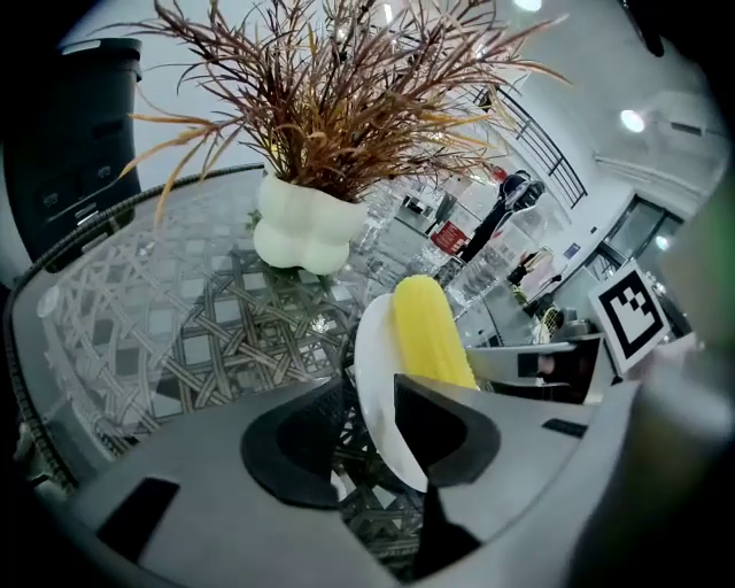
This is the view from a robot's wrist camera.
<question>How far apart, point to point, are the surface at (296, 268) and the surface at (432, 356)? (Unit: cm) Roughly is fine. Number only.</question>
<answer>16</answer>
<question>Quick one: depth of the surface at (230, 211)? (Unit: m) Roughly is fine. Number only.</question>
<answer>0.18</answer>
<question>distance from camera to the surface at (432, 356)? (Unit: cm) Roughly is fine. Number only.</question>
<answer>12</answer>
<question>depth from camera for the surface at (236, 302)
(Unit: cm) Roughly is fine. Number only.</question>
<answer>12</answer>
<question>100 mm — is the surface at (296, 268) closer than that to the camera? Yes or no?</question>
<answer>no</answer>
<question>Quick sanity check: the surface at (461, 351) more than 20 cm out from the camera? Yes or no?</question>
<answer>no</answer>
